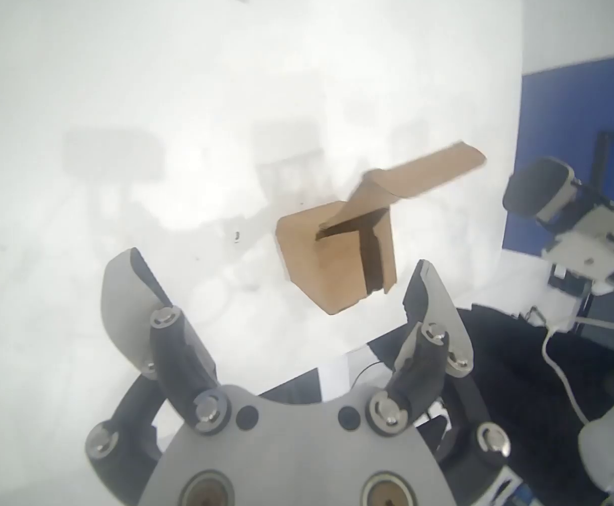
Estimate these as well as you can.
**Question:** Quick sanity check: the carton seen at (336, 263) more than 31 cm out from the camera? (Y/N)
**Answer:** N

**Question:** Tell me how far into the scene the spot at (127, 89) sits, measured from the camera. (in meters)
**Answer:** 0.173

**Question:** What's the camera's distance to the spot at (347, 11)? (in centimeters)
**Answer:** 23.1

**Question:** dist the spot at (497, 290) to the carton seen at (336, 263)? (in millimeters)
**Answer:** 2348

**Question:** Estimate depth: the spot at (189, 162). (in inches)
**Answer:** 8.1

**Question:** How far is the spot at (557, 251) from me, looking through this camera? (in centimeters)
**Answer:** 22.5

